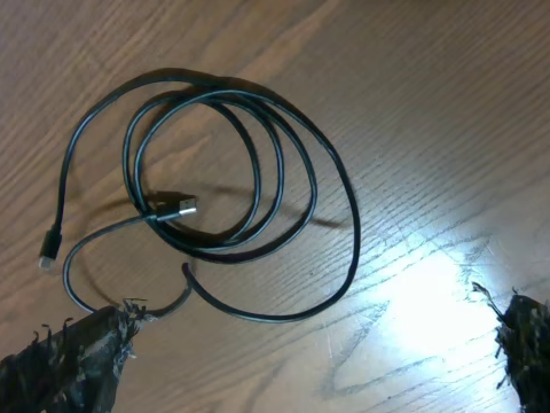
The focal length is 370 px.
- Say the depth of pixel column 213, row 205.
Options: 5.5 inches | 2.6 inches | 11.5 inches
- 11.5 inches
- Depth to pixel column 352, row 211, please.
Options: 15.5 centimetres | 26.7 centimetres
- 26.7 centimetres
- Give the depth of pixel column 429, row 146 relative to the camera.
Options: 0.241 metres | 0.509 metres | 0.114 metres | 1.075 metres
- 0.241 metres
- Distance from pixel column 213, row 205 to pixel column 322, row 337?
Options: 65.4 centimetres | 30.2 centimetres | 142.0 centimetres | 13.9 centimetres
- 13.9 centimetres
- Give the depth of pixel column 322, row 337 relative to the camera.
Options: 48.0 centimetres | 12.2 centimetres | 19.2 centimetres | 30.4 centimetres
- 30.4 centimetres
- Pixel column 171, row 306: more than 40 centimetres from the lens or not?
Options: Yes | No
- No
